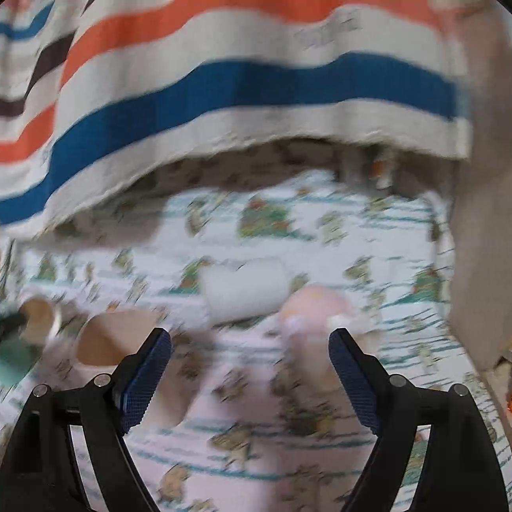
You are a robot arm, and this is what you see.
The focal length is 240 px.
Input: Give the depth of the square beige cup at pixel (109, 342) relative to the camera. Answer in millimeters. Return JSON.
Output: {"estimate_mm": 182}
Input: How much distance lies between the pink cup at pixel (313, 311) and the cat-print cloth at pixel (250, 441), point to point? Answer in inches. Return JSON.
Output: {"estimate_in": 5.3}
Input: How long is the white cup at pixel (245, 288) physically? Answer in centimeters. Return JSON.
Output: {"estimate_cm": 11.1}
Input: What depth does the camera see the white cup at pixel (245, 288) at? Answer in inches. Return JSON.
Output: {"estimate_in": 11.2}
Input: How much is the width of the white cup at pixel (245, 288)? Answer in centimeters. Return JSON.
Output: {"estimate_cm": 6.7}
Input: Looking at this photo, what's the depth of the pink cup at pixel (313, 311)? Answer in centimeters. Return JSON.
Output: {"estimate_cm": 22.0}
